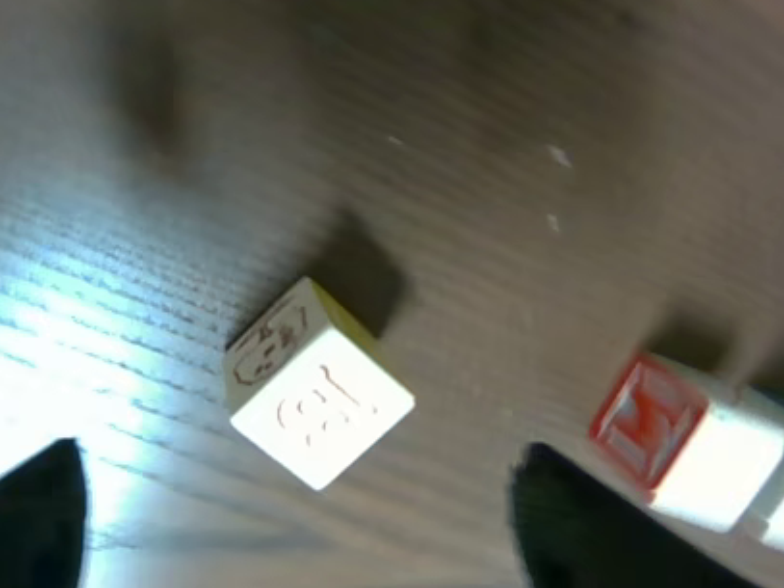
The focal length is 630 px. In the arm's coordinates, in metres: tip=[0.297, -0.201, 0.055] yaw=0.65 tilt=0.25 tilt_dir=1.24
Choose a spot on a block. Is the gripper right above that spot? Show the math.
Block: pixel (320, 400)
Going straight down, the gripper lands at: (256, 352)
Offset right in the picture ≈ 0.013 m
Offset up in the picture ≈ -0.008 m
Picture right, in the arm's axes = (cos(yaw), sin(yaw)) = (cos(0.65), sin(0.65)) = (0.796, 0.605)
Picture up, in the arm's axes = (-sin(yaw), cos(yaw)) = (-0.605, 0.796)
Move = offset right × picture right + offset up × picture up = 0.013 × (0.796, 0.605) + (-0.008) × (-0.605, 0.796) = (0.015, 0.001) m
Target = tip + move = (0.297, -0.201) + (0.015, 0.001) = (0.312, -0.200) m
Length of the move = √(0.015² + 0.001²) = 0.015 m
Lined up (within 0.02 m)? 0.015 < 0.02, so yes
